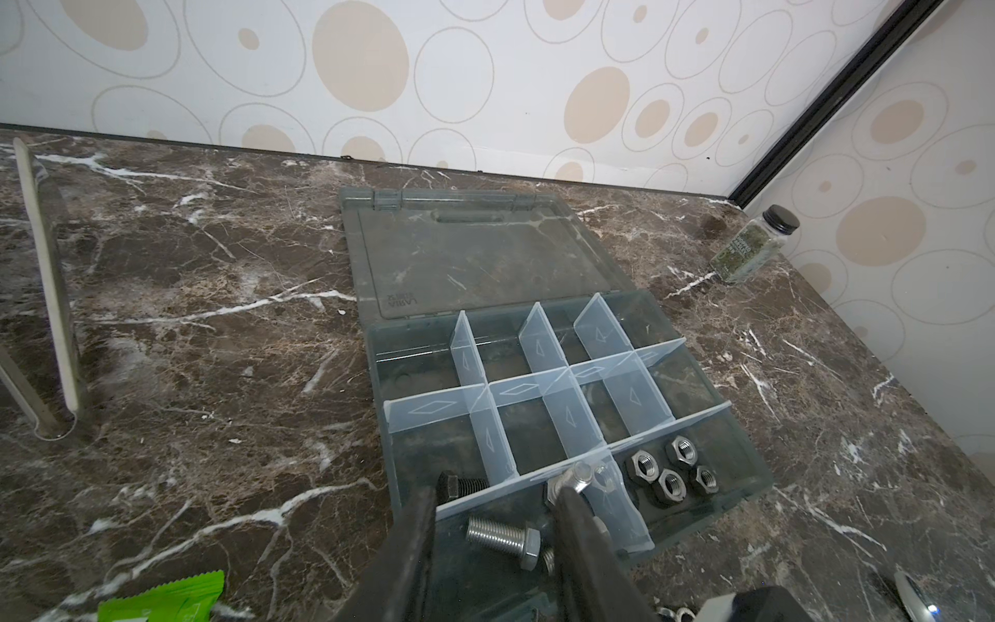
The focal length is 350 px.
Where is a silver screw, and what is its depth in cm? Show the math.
Position in the image: (503, 538)
Edges: (465, 536), (540, 551)
Span in the image = √((540 - 465)² + (551 - 536)²) = 76 px
Actual span ≈ 5.0 cm
Depth = focal length · actual span / span in the image = 350 · 5.0 / 76 = 23.0 cm
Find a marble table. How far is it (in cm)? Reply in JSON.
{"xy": [215, 323], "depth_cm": 28.3}
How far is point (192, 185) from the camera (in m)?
0.355
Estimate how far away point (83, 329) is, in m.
0.254
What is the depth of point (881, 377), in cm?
49.9
